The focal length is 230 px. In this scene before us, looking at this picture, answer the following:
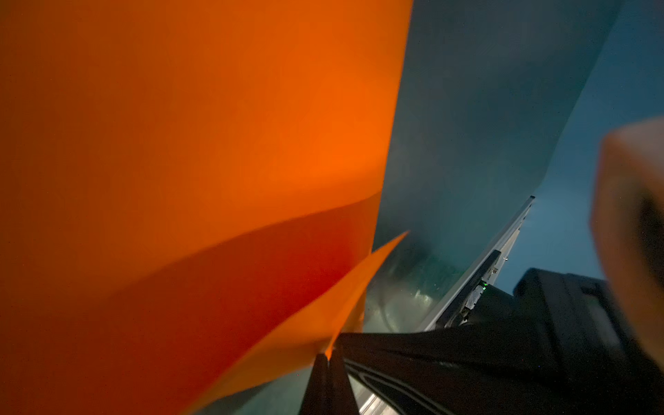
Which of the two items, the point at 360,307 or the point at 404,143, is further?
the point at 360,307

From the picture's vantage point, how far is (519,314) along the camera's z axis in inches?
4.15

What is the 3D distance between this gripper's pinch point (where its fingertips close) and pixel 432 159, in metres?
0.094

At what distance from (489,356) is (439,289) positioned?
0.470 ft

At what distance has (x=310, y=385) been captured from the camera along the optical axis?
0.075 metres

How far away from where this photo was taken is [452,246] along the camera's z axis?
0.194 metres

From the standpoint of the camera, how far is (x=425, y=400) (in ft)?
0.292

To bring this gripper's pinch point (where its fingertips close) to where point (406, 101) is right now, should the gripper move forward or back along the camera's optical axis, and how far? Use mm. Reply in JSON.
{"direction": "back", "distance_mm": 18}

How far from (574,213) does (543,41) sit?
443 mm

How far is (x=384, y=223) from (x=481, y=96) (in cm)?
7.9

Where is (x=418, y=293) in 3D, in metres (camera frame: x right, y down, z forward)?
(0.071, 0.051, 0.183)

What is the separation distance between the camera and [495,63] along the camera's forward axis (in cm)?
10.9

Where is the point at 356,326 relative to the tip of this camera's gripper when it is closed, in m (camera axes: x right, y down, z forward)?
(0.015, -0.003, 0.022)

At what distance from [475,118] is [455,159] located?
21 mm

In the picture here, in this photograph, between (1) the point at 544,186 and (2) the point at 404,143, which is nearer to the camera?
(2) the point at 404,143

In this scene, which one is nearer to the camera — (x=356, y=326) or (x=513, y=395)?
(x=513, y=395)

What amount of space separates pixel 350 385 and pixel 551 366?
0.072 m

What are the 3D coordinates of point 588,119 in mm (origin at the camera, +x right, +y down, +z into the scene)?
(414, -155, 370)

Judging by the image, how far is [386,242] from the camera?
0.109 metres

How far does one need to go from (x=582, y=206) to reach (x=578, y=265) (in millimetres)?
118

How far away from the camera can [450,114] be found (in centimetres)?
10.1

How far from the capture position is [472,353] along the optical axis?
91 millimetres

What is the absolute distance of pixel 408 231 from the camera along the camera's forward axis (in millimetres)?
122

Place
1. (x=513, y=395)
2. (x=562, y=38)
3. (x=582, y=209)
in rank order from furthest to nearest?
(x=582, y=209), (x=562, y=38), (x=513, y=395)

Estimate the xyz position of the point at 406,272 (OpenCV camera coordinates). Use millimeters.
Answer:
(49, 29, 146)

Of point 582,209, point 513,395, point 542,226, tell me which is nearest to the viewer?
point 513,395

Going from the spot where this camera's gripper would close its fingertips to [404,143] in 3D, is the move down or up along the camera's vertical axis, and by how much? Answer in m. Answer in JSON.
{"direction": "up", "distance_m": 0.079}
